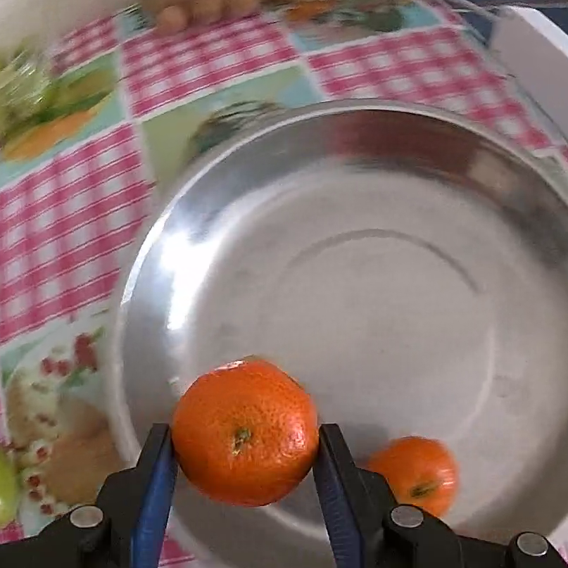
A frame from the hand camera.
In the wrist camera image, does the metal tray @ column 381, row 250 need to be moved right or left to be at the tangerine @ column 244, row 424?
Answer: left
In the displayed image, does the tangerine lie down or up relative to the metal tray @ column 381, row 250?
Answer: down
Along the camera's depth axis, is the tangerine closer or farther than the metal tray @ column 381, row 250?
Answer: closer
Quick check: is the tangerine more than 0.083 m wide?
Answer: no
